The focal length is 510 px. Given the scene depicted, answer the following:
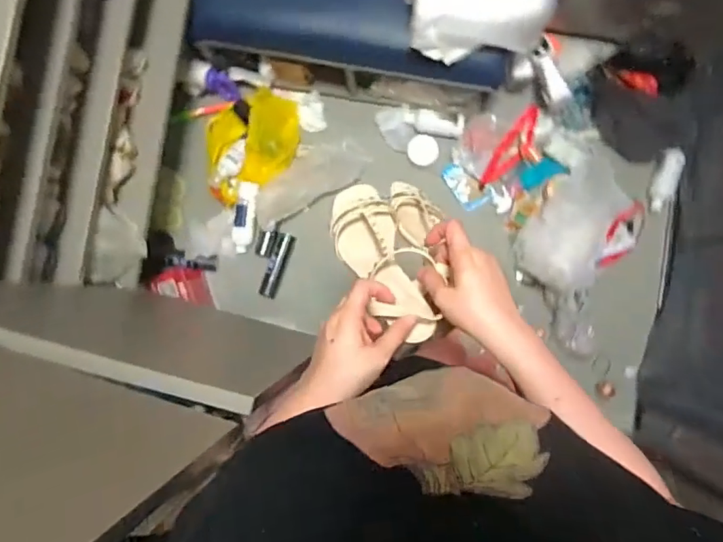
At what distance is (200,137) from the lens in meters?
1.464

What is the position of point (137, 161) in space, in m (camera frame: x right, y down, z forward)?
(-0.494, -0.243, 1.174)

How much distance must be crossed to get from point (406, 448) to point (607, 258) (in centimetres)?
122.8

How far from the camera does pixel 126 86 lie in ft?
3.757

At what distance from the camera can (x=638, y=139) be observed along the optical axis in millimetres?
1356

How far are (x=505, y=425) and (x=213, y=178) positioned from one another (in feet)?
4.178

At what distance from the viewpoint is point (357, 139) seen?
58.73 inches

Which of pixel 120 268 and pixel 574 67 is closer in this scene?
pixel 120 268

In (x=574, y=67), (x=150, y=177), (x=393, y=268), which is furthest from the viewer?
(x=574, y=67)

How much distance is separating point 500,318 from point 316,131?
1135 millimetres

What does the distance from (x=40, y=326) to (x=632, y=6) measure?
5.195 ft

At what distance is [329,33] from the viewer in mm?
1423

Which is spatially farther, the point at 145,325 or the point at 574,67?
the point at 574,67

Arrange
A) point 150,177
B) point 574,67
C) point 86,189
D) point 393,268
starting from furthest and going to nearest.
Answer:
point 574,67
point 150,177
point 86,189
point 393,268

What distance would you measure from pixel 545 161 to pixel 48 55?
46.24 inches

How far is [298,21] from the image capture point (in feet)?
4.598

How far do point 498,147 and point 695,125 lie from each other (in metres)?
0.494

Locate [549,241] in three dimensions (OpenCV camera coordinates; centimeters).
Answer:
(50.7, -8.0, 135.1)

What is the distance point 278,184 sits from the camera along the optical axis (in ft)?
4.704

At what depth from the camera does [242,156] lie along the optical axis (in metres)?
1.429

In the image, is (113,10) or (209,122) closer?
(113,10)

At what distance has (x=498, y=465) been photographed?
0.314 metres

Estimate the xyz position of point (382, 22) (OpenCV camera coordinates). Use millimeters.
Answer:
(59, -686, 1416)
